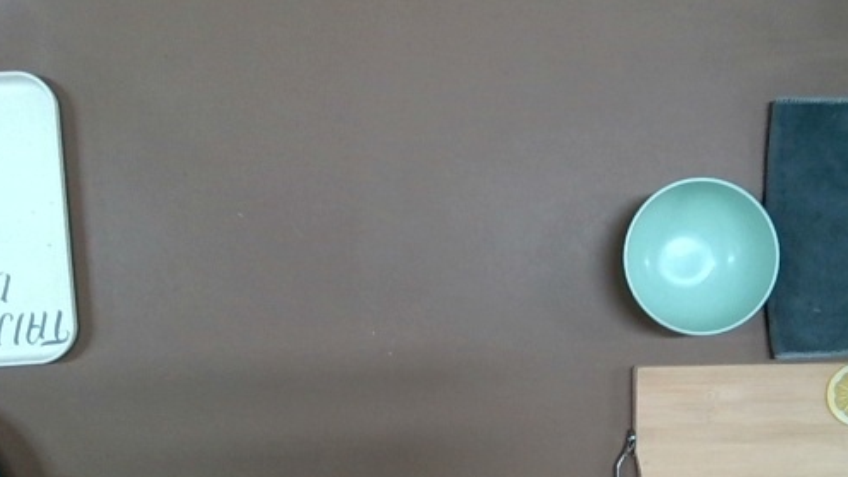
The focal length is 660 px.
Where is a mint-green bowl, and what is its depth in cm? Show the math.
Pixel: (703, 250)
Edges: (701, 178), (701, 334)
Size in the image = 334 − 178 = 156 px
True size ≈ 13.5 cm
Depth = focal length × true size ÷ size in the image = 660 × 13.5 ÷ 156 = 57.1 cm
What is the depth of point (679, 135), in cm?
60.9
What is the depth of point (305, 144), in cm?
60.7
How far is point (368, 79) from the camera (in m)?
0.61
